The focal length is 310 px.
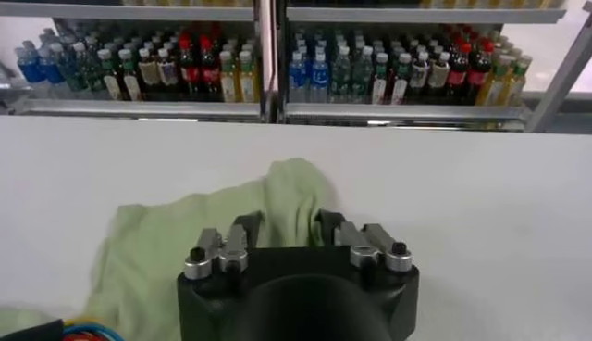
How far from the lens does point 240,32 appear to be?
994 millimetres
